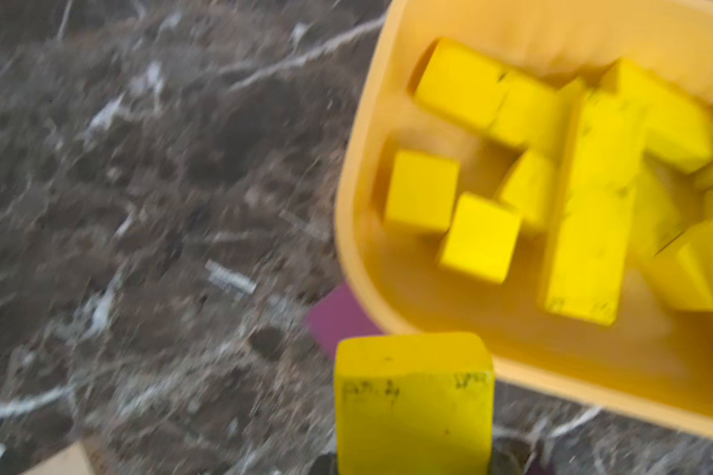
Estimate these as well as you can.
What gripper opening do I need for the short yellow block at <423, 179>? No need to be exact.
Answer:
3 centimeters
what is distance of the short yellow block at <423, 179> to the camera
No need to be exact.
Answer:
20 centimeters
